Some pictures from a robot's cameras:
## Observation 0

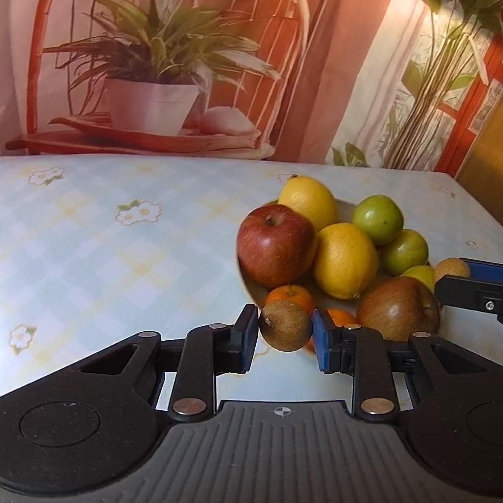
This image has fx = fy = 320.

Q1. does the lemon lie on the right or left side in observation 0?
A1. right

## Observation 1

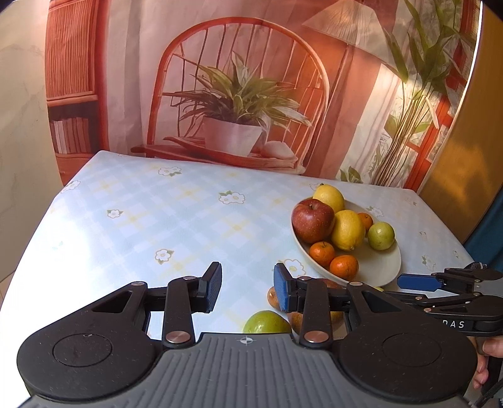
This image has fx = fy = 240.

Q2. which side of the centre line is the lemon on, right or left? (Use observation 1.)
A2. right

